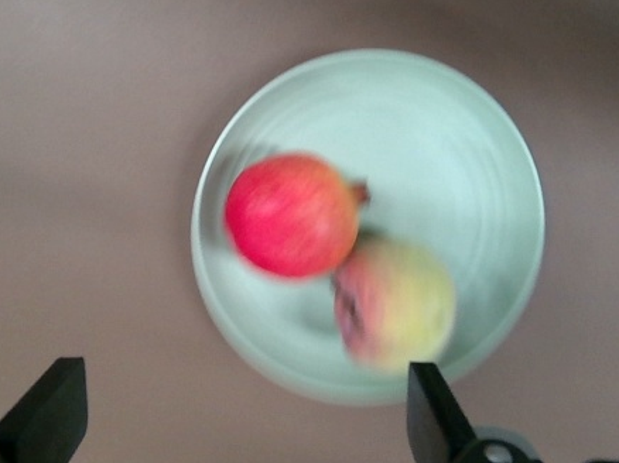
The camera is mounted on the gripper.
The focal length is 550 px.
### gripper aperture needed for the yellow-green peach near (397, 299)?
2.8 inches

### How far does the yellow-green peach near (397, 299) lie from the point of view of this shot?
12.3 inches

